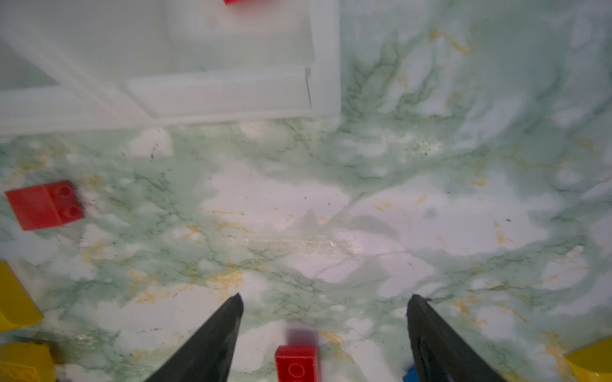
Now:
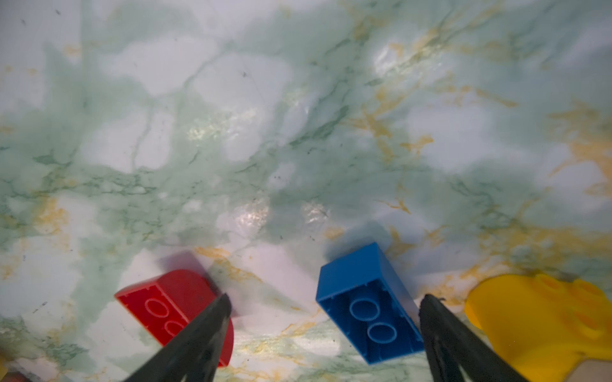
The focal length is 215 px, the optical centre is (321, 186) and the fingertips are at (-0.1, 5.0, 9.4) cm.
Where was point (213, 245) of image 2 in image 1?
[335, 332]
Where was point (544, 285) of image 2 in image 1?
out of view
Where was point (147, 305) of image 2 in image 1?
[290, 367]
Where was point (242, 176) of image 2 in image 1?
[379, 304]
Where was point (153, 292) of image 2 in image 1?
[305, 361]
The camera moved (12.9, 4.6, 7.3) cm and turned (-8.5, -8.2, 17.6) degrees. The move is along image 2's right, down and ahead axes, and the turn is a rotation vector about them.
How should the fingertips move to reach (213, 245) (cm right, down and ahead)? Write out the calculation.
In image 1: (335, 332)
Lens distortion: small
Corrected for the turn = (335, 332) rotated by (8.5, 8.2, -17.6) degrees = (401, 279)
Parallax in x = 401 - 213 = 188 px
Pixels from centre = 401 - 321 = 80 px
Depth = (focal length × move right - pixels from centre × move ahead) / parallax = (215 × 12.9 - 80 × 7.3) / 188 = (2773.5 - 584) / 188 = 2189.5 / 188 = 11.6 cm
Right of the camera ≈ -5.9 cm
Down from the camera ≈ 3.0 cm
From the fingertips = (right, down, depth) - fingertips = (-5.9, 3.0, 11.6) - (-0.1, 5.0, 9.4) = (-5.8, -2.0, 2.2) cm
Between the fingers? no
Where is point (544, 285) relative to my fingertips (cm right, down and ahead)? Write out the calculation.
In image 1: out of view, so can't triangulate
Depth ≈ 9.2 cm
Right of the camera ≈ 9.6 cm
Down from the camera ≈ 4.0 cm
From the fingertips = (right, down, depth) - fingertips = (9.6, 4.0, 9.2) - (-0.1, 5.0, 9.4) = (9.7, -1.0, -0.2) cm
Between the fingers? no
